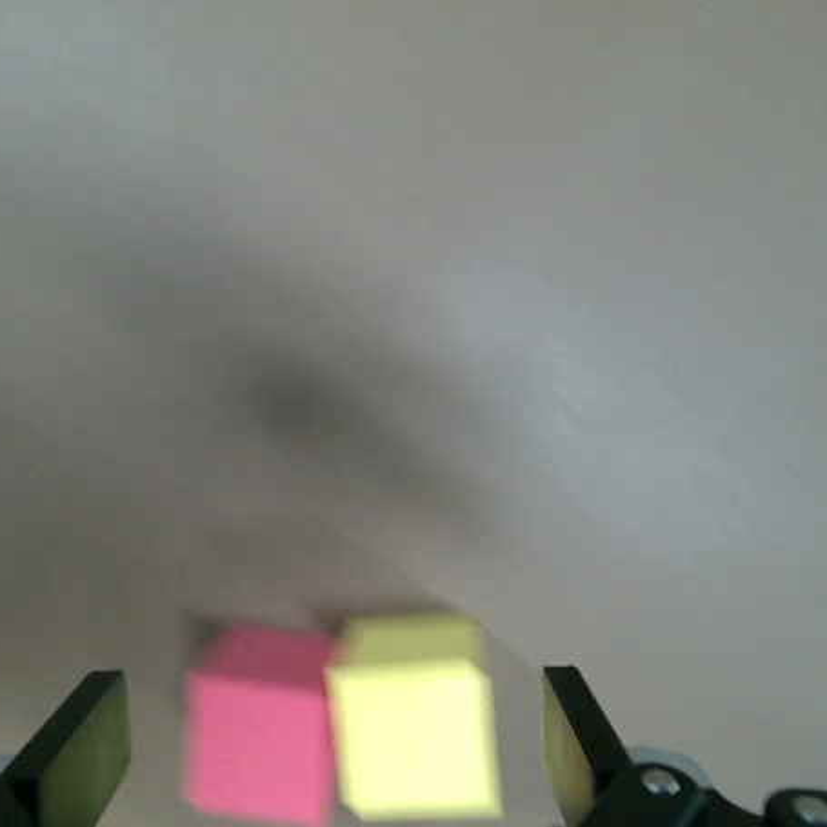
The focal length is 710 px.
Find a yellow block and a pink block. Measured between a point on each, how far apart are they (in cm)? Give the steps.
Yellow block: pixel (411, 706), depth ≈ 29.1 cm
Pink block: pixel (259, 746), depth ≈ 30.0 cm
Gap in the image plane ≈ 6.8 cm
Depth gap = 30.0 − 29.1 = 0.9 cm
Distance = √(gap in the image plane² + depth gap²) = √(6.8² + 0.9²) = 6.9 cm
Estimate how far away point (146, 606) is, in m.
0.36
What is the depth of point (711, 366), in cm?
32.6
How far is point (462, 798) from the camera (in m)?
0.29
